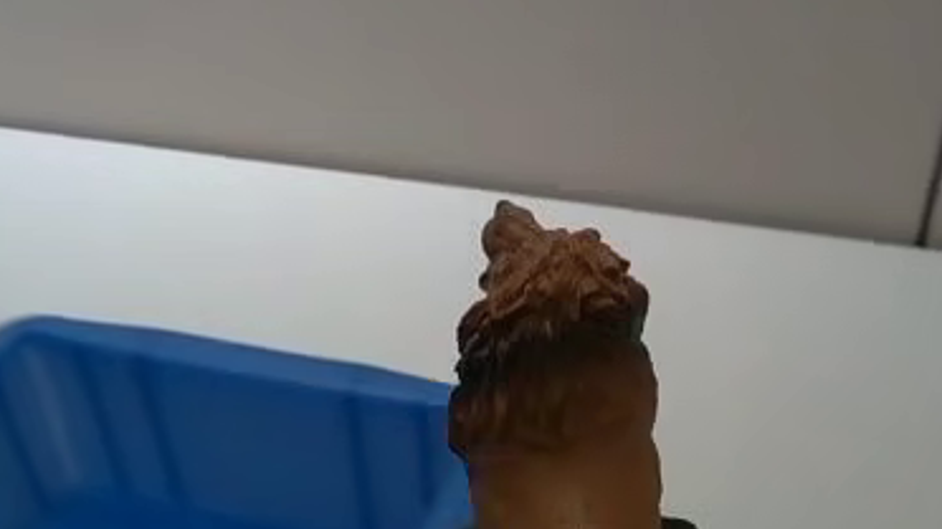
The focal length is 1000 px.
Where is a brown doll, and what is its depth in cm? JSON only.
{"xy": [553, 413], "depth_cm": 15.1}
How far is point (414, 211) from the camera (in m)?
0.548
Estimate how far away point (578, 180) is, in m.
0.558
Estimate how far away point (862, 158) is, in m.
0.507
